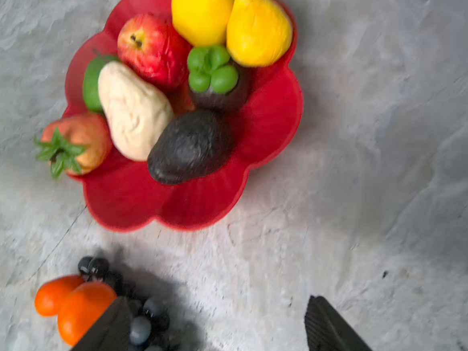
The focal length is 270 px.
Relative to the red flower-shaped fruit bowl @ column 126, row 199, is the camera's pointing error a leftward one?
no
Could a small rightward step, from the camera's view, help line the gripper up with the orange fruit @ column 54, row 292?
no
